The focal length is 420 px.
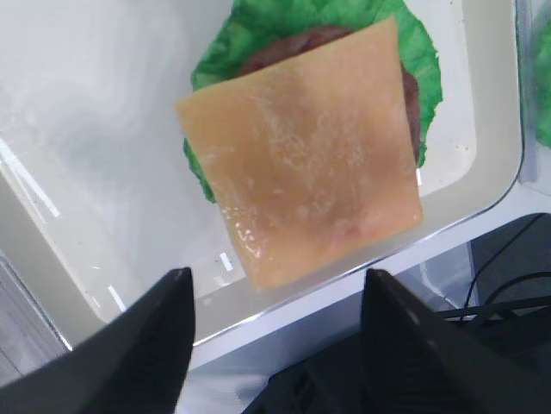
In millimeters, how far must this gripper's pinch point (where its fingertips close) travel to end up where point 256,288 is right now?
63

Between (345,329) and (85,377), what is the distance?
52.4cm

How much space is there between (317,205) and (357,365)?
1.276ft

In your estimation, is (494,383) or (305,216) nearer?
(494,383)

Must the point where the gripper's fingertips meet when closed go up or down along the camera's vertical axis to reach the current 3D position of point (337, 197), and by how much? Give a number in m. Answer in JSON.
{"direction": "up", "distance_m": 0.024}

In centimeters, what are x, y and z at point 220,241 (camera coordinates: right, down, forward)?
(-3.0, 2.8, 22.3)

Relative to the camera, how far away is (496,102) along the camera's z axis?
0.734 ft

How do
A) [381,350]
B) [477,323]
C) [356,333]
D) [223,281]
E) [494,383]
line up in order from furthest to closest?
[356,333], [477,323], [223,281], [381,350], [494,383]

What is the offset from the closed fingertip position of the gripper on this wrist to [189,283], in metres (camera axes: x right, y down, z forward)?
(-0.024, -0.003, -0.009)

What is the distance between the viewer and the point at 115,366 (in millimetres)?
70

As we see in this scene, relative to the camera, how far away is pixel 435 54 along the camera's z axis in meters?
0.193

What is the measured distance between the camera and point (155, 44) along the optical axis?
18.0 cm

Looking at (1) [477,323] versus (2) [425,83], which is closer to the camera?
(2) [425,83]

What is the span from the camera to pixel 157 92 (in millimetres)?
188

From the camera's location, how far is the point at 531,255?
593 mm

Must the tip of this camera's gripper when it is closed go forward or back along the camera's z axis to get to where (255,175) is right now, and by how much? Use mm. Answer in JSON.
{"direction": "forward", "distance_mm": 39}

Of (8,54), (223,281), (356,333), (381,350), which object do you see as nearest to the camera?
(381,350)

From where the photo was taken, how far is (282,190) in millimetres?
165

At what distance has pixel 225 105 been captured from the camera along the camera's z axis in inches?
5.80

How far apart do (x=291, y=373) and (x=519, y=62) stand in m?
0.458

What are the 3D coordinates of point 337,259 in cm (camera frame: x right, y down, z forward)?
(2.7, 3.1, 18.2)

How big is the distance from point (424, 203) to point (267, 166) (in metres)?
0.124

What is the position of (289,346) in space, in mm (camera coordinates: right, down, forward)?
(17, 202, 542)

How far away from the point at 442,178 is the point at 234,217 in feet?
0.459

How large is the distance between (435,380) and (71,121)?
171 millimetres

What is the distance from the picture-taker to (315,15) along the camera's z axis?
0.174 m
